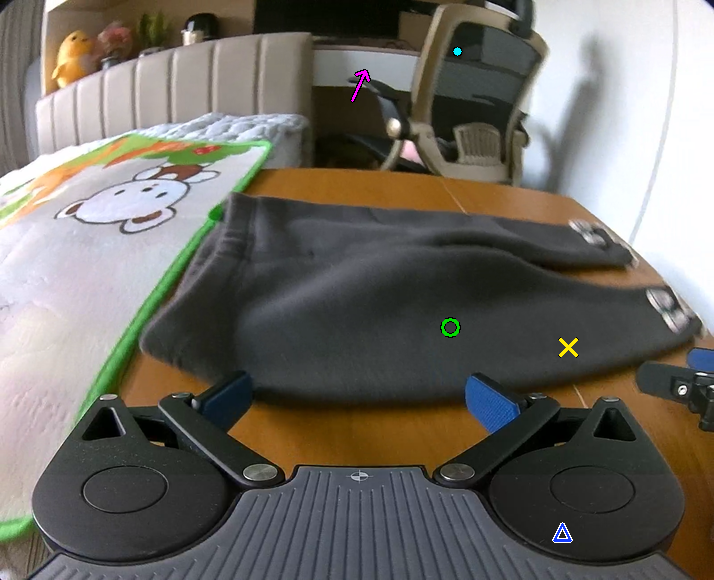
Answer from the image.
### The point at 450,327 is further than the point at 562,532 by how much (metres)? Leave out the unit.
0.156

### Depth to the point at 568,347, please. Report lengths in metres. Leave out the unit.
0.185

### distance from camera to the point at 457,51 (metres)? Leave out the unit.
0.628

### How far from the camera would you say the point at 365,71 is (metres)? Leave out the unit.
1.048

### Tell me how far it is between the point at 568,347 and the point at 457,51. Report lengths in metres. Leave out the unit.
0.778

